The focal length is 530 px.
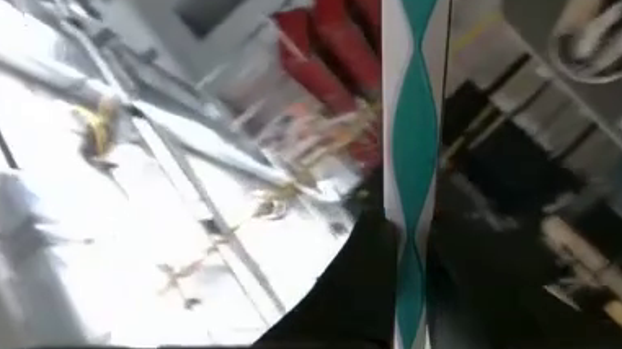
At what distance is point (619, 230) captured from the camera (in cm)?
213.4

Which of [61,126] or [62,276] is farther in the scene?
[61,126]

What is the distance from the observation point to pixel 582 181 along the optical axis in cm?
221.6

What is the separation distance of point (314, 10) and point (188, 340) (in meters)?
2.239

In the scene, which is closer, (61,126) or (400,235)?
(400,235)

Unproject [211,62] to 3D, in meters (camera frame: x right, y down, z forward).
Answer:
(-0.704, -0.809, 3.854)

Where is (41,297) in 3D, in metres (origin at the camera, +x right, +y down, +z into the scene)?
(-1.446, 0.661, 3.070)

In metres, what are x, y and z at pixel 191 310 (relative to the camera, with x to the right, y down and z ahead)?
(-0.760, 0.880, 3.600)

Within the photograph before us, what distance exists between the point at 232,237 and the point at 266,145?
69.7 cm

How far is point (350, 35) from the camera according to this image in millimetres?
3384

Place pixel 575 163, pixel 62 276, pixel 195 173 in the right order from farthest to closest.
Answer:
pixel 195 173 > pixel 62 276 > pixel 575 163

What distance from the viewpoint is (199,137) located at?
156.15 inches

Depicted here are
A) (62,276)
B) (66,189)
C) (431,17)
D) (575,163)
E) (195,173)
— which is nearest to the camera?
(431,17)

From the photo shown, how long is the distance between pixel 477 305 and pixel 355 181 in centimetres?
366.5

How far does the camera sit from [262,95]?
12.080 ft

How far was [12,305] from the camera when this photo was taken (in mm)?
2943

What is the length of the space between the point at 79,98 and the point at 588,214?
3.392m

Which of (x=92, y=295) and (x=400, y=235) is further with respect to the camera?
(x=92, y=295)

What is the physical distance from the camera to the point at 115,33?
13.134ft

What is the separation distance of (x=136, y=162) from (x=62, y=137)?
48.7 centimetres

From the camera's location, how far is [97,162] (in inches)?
148.53

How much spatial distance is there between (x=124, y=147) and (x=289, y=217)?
4.169ft

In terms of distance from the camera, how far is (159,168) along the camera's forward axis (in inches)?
155.33
